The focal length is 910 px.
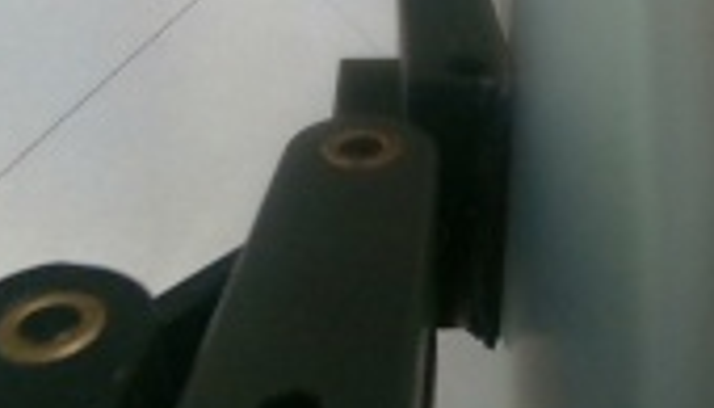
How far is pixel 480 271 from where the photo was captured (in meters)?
0.096

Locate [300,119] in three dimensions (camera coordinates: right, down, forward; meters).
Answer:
(-0.016, -0.025, 0.273)

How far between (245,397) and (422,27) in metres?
0.051

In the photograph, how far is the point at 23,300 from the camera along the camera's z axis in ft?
0.224

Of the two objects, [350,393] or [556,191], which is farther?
[556,191]

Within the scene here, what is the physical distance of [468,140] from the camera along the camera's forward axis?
0.090m

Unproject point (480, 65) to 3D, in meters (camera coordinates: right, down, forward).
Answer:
(0.012, -0.014, 0.089)

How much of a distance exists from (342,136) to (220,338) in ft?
0.087

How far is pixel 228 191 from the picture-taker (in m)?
0.250

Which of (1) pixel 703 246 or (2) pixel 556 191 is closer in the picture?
(1) pixel 703 246

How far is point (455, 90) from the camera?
8.8 cm

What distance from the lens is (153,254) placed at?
0.757 feet

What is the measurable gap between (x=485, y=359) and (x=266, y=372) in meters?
0.229

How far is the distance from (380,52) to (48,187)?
12.5 centimetres

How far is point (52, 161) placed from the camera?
0.225 metres

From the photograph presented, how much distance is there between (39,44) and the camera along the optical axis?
23.4 cm

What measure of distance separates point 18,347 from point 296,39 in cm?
22.8

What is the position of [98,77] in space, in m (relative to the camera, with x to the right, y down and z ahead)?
(-0.067, -0.033, 0.240)

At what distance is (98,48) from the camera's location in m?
0.243

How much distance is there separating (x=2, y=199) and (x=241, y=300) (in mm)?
167
